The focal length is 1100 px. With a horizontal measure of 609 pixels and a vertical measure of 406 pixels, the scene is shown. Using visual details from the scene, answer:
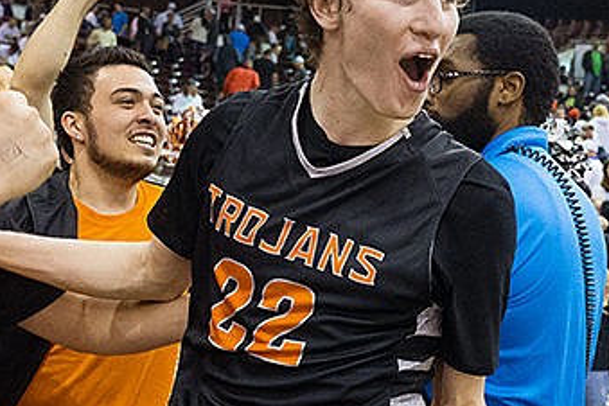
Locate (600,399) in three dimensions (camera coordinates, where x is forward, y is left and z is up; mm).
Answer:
(6459, -1720, -1146)

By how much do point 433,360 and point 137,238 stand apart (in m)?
1.29

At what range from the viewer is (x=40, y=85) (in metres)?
2.34

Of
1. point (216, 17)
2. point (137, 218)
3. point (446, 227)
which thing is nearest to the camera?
point (446, 227)

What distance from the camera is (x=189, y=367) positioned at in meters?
1.98

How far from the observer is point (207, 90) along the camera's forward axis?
21.3 metres

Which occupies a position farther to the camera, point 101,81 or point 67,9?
point 101,81

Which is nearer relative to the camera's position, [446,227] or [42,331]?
[446,227]

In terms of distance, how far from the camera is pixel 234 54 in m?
20.9

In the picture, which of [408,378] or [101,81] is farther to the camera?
[101,81]

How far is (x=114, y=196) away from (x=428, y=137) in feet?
4.42

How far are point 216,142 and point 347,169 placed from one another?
0.96 feet

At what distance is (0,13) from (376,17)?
18.2 m

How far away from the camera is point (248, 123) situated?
6.60 ft

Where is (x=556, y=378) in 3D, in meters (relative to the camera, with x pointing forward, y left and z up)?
(2.43, -0.55, -0.38)

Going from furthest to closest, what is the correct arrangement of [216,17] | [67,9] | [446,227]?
[216,17] > [67,9] > [446,227]

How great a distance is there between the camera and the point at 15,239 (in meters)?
2.21

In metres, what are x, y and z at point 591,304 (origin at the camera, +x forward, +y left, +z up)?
(2.73, -0.70, -0.25)

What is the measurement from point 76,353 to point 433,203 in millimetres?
1295

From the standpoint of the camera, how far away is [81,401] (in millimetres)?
2782

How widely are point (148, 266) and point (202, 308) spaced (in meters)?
0.27

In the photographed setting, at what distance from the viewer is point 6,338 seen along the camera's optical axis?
2598 millimetres

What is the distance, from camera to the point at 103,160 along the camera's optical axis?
3.02m
